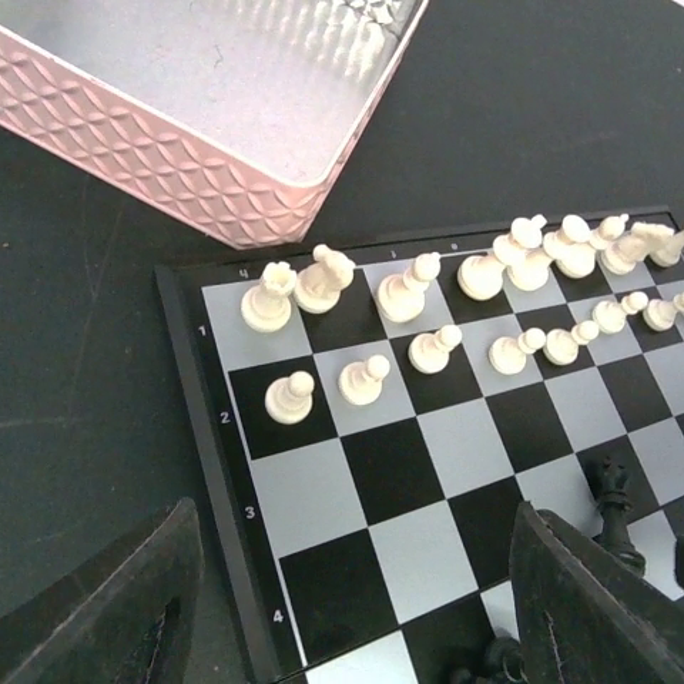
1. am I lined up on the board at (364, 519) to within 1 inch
No
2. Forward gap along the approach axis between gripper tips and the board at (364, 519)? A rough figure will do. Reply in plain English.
The axial distance from the jaws to the board at (364, 519) is 3 inches.
